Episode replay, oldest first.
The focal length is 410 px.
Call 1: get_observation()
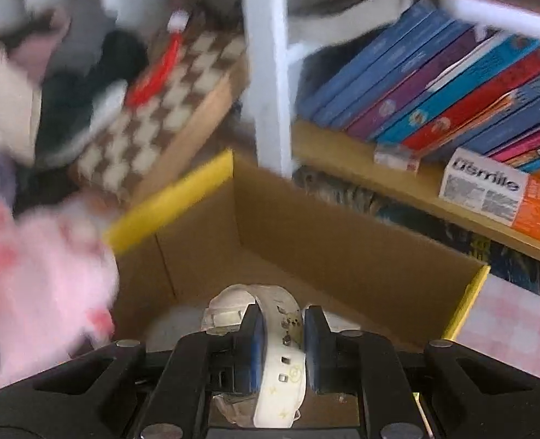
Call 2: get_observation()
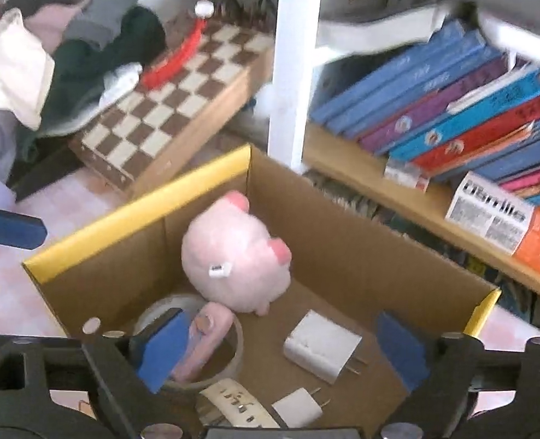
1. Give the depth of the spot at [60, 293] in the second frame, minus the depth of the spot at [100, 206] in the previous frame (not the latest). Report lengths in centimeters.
-23.8 cm
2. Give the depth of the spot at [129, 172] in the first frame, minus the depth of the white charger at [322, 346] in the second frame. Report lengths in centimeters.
14.4 cm
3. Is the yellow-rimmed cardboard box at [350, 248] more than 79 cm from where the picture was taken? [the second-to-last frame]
nope
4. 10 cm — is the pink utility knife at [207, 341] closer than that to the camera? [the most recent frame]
nope
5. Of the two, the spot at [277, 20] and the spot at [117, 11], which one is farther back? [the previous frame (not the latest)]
the spot at [117, 11]
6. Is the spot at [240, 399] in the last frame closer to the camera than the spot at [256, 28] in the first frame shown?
yep
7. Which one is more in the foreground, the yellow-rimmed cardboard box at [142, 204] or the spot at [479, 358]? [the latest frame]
the spot at [479, 358]
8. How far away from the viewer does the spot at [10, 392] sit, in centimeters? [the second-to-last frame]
5.8 cm
